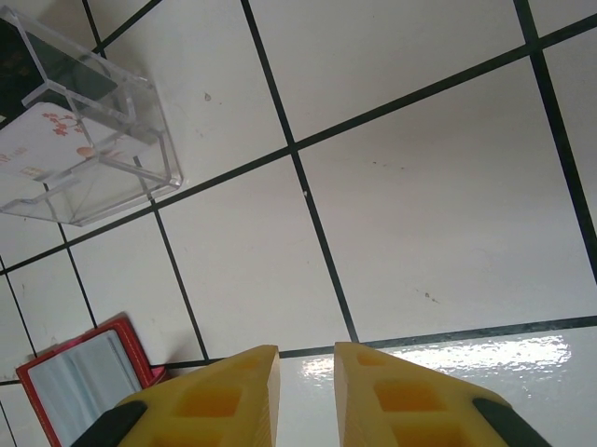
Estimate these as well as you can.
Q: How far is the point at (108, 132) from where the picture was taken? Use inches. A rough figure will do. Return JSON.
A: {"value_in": 7}
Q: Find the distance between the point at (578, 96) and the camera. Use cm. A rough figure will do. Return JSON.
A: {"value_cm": 12}
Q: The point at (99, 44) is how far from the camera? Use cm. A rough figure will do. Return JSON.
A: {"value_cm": 22}
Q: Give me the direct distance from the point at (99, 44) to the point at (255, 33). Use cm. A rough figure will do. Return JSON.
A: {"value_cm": 11}
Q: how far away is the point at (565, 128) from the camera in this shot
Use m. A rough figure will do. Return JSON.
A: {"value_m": 0.13}
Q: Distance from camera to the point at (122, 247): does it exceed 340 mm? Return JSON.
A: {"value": false}
